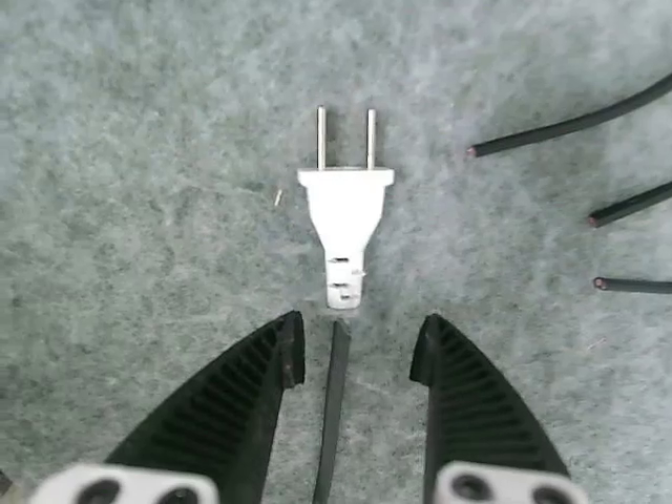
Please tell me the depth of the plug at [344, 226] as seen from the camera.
Approx. 130 mm.
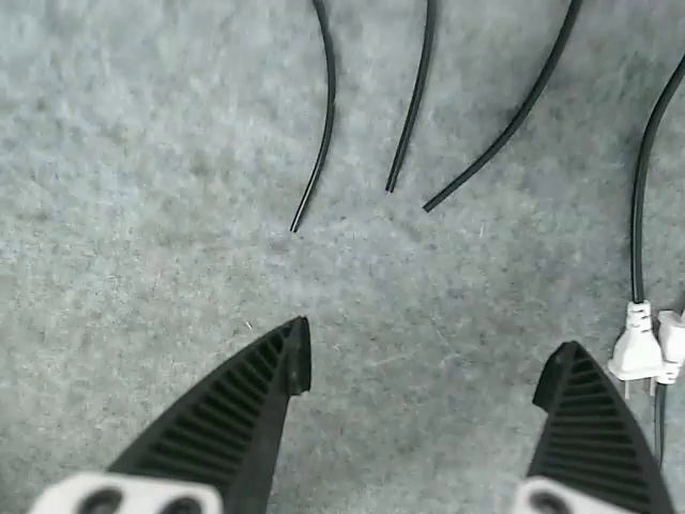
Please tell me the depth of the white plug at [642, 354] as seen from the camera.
Approx. 235 mm.
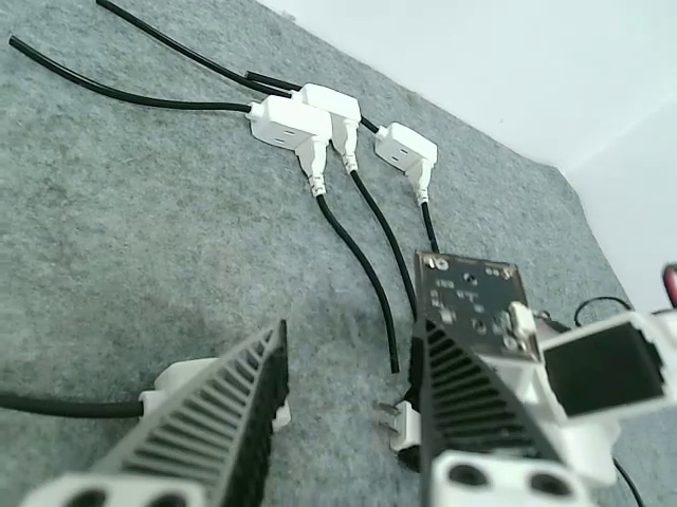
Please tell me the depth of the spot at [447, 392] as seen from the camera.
Approx. 103 mm.
